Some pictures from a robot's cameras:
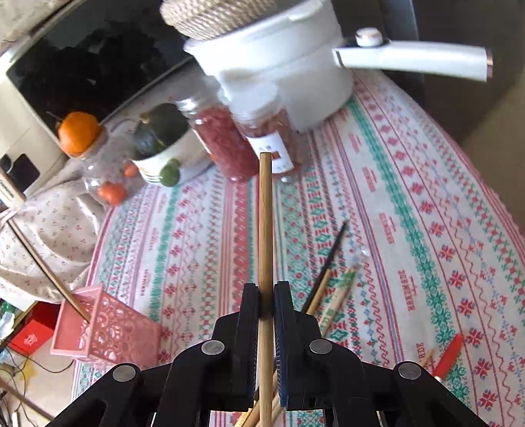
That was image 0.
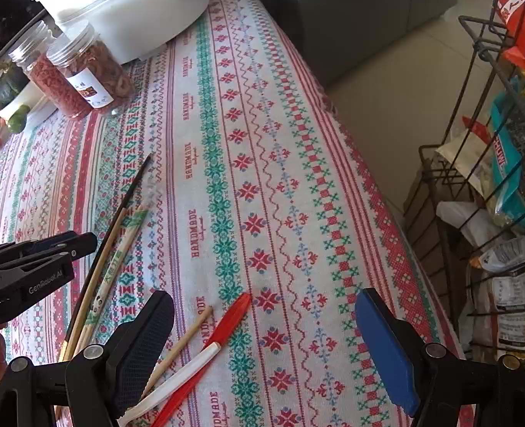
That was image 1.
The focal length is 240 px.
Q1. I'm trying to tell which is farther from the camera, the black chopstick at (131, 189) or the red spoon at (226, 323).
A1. the black chopstick

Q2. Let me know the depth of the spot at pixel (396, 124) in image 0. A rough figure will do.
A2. 36 centimetres

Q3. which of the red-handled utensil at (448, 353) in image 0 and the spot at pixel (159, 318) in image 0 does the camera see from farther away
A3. the spot at pixel (159, 318) in image 0

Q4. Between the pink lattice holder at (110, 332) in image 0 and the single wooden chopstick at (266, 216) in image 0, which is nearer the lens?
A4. the single wooden chopstick

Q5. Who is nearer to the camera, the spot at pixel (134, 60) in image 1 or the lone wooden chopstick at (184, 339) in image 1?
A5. the lone wooden chopstick at (184, 339) in image 1

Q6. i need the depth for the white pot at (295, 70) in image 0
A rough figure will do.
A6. 33 centimetres

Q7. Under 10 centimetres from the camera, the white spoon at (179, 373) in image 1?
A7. no

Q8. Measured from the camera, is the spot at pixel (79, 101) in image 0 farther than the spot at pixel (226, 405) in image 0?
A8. yes

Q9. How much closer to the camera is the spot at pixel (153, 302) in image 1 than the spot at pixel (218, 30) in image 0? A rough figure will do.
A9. 21 centimetres

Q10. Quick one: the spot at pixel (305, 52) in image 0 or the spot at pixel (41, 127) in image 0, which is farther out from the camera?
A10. the spot at pixel (41, 127) in image 0

